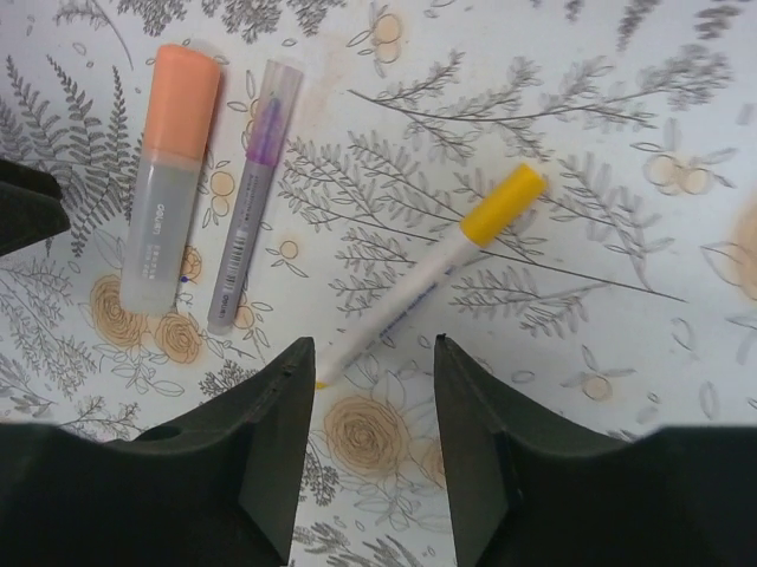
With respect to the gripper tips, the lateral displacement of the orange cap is 7.5 cm left.
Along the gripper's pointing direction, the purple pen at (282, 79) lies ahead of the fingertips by 9.1 cm.
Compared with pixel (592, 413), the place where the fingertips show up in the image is higher.
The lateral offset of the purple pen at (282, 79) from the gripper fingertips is 3.6 cm left.
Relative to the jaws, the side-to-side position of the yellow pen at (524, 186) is 4.9 cm right.
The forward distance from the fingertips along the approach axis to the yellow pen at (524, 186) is 4.3 cm.
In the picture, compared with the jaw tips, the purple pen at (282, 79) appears higher.
